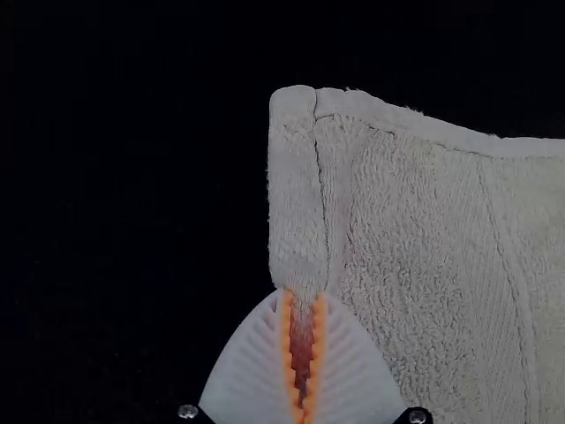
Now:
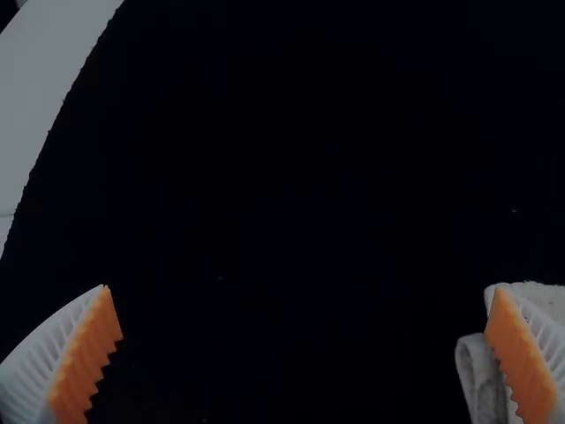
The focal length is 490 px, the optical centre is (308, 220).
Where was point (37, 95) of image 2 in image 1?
out of view
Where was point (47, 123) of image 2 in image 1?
out of view
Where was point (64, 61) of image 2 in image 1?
out of view
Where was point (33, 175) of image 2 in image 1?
out of view
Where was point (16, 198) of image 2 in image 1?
out of view
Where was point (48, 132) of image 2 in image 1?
out of view
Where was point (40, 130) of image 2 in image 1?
out of view
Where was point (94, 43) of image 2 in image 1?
out of view
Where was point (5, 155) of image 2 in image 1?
out of view
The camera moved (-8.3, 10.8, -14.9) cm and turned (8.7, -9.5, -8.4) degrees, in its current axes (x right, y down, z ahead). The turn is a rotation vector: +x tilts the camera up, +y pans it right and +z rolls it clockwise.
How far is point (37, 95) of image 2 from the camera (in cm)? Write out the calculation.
Match in image 1: out of view, so can't triangulate
Depth ≈ 35.3 cm
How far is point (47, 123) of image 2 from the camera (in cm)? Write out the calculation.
Match in image 1: out of view, so can't triangulate
Depth ≈ 32.9 cm
